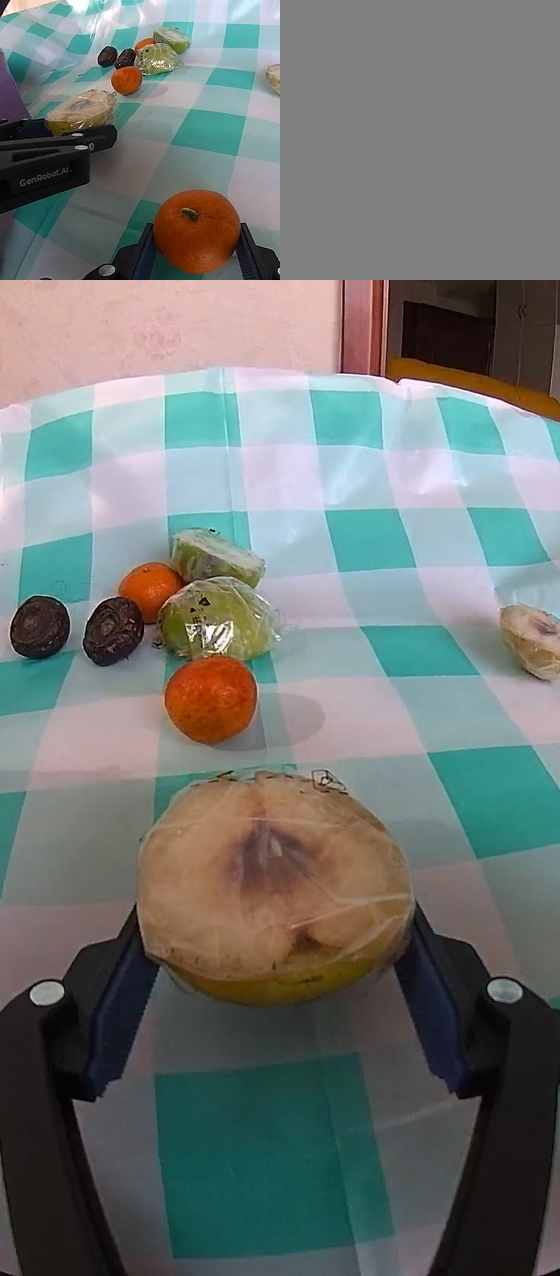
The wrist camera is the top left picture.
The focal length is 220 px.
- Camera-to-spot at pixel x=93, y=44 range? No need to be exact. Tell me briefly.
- Depth: 46 cm.
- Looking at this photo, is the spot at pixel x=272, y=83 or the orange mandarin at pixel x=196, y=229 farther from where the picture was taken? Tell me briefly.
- I think the spot at pixel x=272, y=83.
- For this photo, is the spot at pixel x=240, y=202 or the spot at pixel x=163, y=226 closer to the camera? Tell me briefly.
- The spot at pixel x=163, y=226 is the nearer one.
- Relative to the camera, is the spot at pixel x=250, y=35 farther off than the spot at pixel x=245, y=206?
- yes
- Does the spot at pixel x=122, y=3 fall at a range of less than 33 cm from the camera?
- no
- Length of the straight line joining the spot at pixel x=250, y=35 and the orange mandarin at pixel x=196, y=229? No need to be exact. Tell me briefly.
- approx 33 cm
